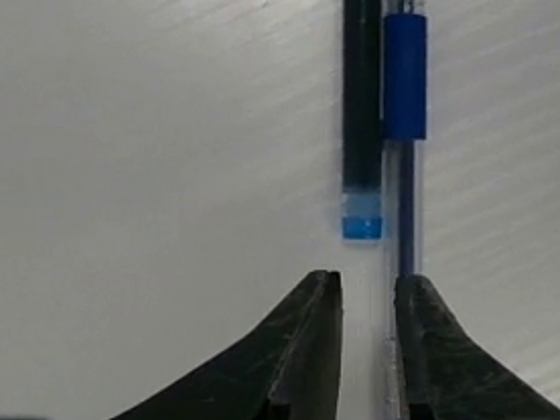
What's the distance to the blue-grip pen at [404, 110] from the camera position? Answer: 18.2 cm.
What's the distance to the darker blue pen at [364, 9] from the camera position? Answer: 18.2 cm.
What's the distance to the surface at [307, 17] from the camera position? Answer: 18.7 cm.
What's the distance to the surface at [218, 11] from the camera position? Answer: 18.8 cm.
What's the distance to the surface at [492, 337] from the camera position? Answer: 18.7 cm.
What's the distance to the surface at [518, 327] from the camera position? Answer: 18.7 cm.
